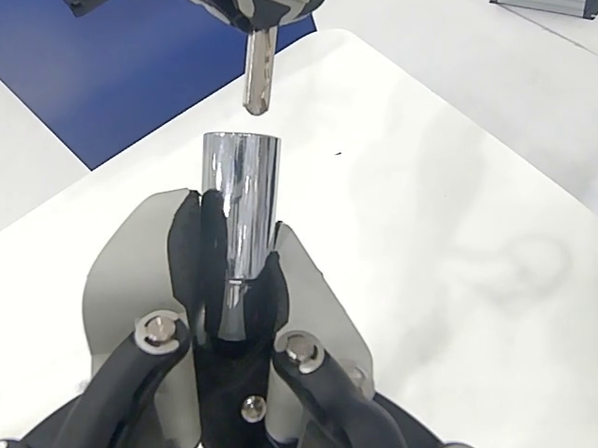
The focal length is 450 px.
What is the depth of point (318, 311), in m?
0.104
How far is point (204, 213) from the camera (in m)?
0.121
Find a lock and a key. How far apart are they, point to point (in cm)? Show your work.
Lock: pixel (239, 187), depth ≈ 11.7 cm
Key: pixel (259, 77), depth ≈ 10.9 cm
Difference across the image ≈ 2.6 cm
Depth difference = 11.7 - 10.9 = 0.8 cm
Total distance = √(difference across the image² + depth difference²) = √(2.6² + 0.8²) = 2.7 cm
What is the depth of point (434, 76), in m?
1.309
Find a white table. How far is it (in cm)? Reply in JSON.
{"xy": [507, 346], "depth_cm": 30.2}
